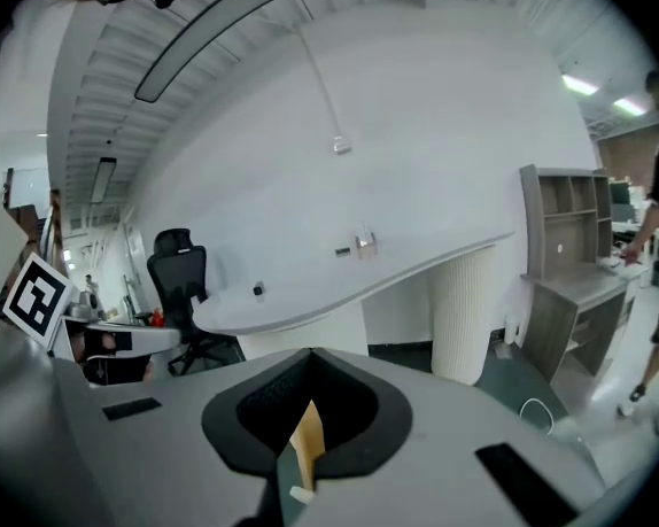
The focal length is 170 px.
Which lies at a shorter distance from the camera: the spot at pixel column 447, row 297 or the spot at pixel column 234, row 196?
(A) the spot at pixel column 234, row 196
(B) the spot at pixel column 447, row 297

B

Report the depth value at the spot at pixel column 423, row 129.
(A) 72.1 centimetres
(B) 35.3 centimetres

A

what depth is the spot at pixel column 177, row 144 at
(A) 257.3 centimetres
(B) 565.7 centimetres
(C) 117.1 centimetres

C

How much greater is the camera distance to the spot at pixel column 232, row 239 than to the spot at pixel column 310, row 212?
(A) 21.0 centimetres
(B) 11.8 centimetres

A

